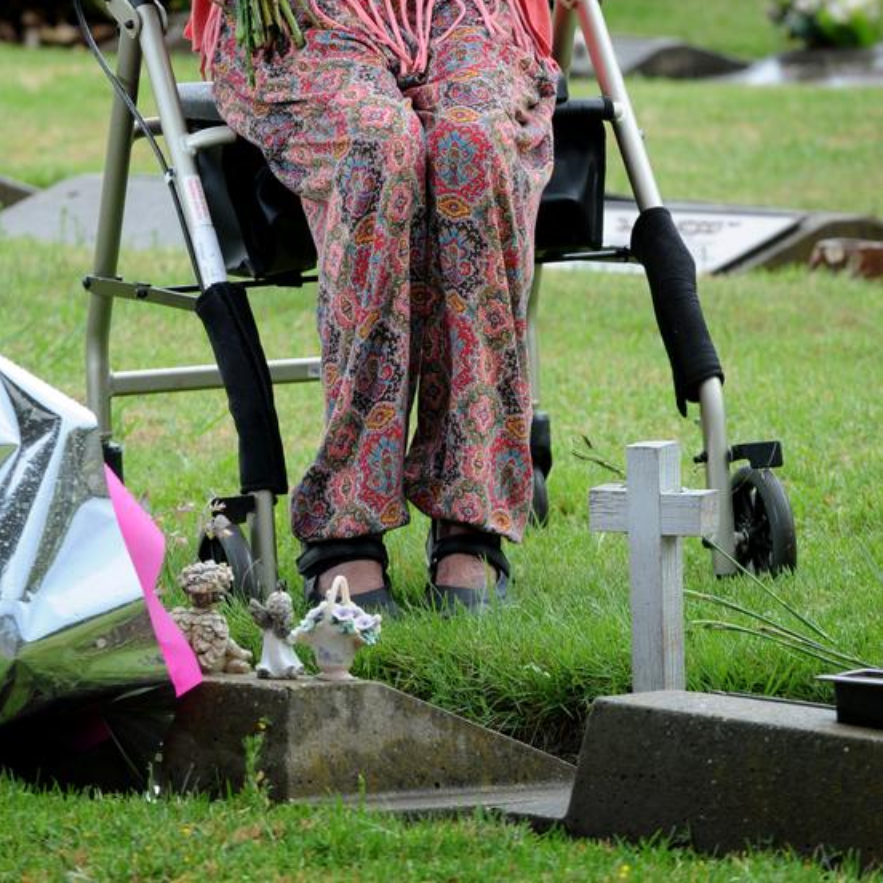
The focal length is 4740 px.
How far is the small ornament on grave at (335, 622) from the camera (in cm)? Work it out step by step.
Edges: (377, 613), (322, 680)
Actual size ≈ 10.9 cm
Size in the image = sqrt((377 - 322)^2 + (680 - 613)^2) = 87 px
Distance from the camera = focal length * actual size / size in the image = 4740 * 10.9 / 87 = 593.9 cm
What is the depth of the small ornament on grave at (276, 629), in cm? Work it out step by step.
Edges: (272, 592), (282, 679)
Actual size ≈ 11.1 cm
Size in the image = sqrt((282 - 272)^2 + (679 - 592)^2) = 88 px
Distance from the camera = focal length * actual size / size in the image = 4740 * 11.1 / 88 = 597.9 cm
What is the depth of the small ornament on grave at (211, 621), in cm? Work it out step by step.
Edges: (194, 562), (222, 676)
Actual size ≈ 15.2 cm
Size in the image = sqrt((222 - 194)^2 + (676 - 562)^2) = 117 px
Distance from the camera = focal length * actual size / size in the image = 4740 * 15.2 / 117 = 615.8 cm
